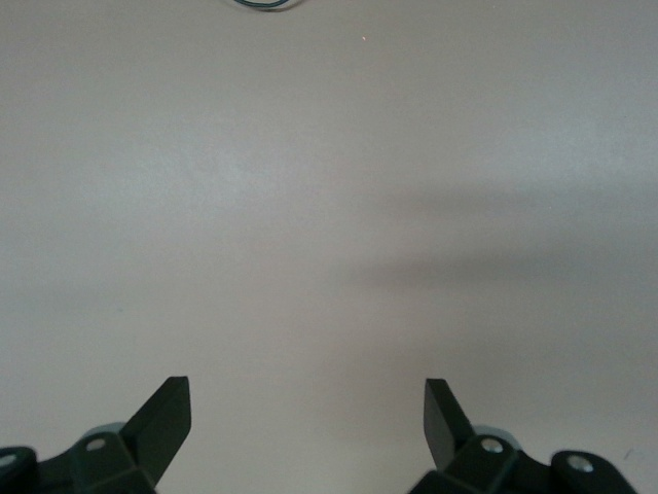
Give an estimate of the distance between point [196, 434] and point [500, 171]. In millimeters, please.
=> 608 mm
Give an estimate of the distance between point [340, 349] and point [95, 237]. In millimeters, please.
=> 382 mm
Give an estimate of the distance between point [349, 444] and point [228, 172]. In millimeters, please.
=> 431 mm
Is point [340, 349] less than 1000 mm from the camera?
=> yep
